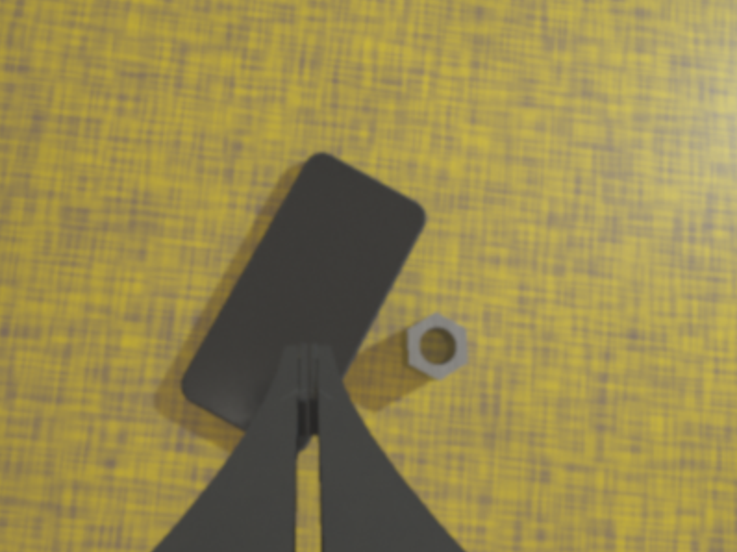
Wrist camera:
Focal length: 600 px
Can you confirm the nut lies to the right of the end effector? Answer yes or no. Yes.
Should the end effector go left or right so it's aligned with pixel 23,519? Left.
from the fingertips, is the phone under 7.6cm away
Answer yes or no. No.
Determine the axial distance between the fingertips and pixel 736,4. 27.9cm.
